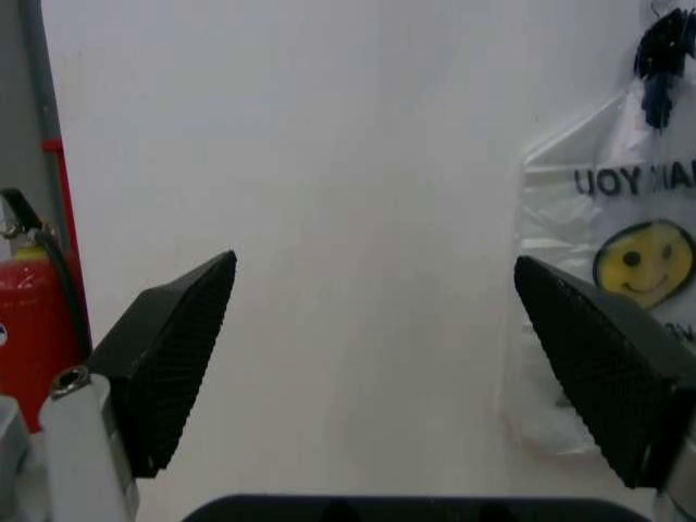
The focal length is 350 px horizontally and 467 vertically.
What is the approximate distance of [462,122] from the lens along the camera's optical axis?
0.480m

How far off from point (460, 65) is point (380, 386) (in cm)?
36.9

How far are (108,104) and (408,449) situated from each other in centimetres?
61.4

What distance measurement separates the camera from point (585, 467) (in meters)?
0.524

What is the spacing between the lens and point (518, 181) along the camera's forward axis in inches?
18.88

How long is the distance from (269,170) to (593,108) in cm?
43.7

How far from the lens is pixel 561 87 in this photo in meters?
0.458

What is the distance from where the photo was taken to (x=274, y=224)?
532mm

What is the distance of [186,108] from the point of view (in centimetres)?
51.5

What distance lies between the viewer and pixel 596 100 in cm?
45.3

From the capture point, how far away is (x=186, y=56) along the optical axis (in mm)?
502

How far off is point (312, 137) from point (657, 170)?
428mm

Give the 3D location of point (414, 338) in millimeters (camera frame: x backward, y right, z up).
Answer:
(-540, 103, -86)

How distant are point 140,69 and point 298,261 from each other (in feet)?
1.029

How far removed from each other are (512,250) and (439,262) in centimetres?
9.8

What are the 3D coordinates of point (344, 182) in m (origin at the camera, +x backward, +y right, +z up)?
(-0.510, -0.005, 0.088)

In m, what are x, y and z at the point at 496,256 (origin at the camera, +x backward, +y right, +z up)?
(-0.498, 0.210, 0.008)

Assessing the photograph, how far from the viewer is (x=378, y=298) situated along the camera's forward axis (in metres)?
0.535
